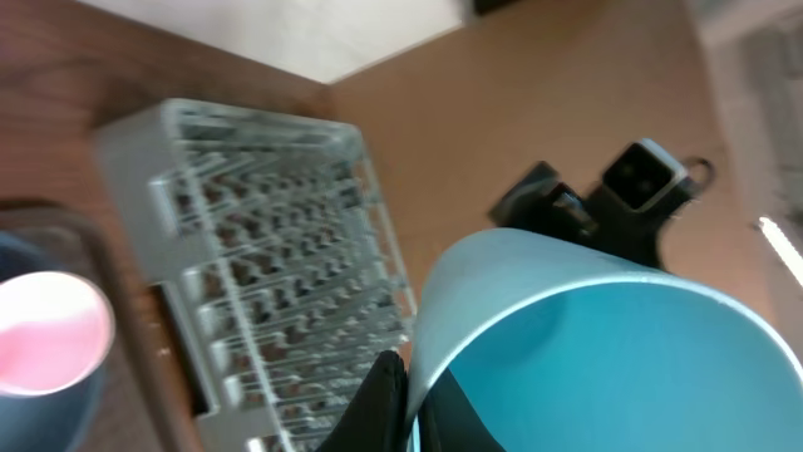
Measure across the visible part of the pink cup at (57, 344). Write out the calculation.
Actual span: about 7.6 cm
Edge pixels: (57, 271), (57, 391)
Span in the image = 391 - 271 = 120 px
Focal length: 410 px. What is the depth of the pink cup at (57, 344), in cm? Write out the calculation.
Depth = focal length * actual span / span in the image = 410 * 7.6 / 120 = 26.0 cm
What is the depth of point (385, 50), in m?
0.893
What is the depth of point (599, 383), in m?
0.123
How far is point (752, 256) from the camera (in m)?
0.799
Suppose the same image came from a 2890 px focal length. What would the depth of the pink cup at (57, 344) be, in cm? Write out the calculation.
Depth = focal length * actual span / span in the image = 2890 * 7.6 / 120 = 183.0 cm
